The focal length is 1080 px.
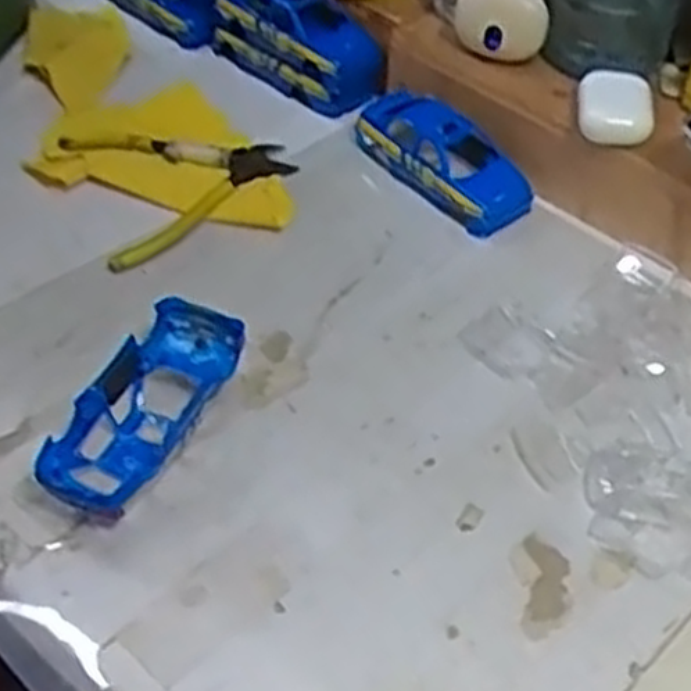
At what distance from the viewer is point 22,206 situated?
0.696m

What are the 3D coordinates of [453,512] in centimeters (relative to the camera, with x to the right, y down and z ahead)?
(5.5, 8.5, 54.1)

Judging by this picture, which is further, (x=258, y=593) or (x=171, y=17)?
(x=171, y=17)

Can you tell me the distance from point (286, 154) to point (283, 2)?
4.50 inches

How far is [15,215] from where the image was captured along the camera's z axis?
693mm

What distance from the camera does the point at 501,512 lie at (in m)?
0.541

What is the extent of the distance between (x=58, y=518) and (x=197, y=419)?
87mm

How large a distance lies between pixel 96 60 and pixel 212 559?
41.4 centimetres

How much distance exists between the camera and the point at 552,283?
660 millimetres

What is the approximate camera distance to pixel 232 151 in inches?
28.54

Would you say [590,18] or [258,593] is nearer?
[258,593]

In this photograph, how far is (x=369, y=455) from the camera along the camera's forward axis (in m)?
0.564

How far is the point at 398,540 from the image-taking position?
529 mm

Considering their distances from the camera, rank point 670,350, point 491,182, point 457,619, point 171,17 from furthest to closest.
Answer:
point 171,17 > point 491,182 > point 670,350 > point 457,619

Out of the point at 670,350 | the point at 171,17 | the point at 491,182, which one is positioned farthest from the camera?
the point at 171,17

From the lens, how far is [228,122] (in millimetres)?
725

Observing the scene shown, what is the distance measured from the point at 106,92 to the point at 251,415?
324 millimetres

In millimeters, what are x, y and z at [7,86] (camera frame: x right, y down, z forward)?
(-236, -180, 788)

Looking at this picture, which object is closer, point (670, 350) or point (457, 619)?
point (457, 619)

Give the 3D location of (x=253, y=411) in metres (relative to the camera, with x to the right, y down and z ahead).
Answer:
(-0.050, 0.036, 0.591)

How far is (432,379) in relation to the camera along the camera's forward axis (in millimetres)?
605

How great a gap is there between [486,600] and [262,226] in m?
0.293
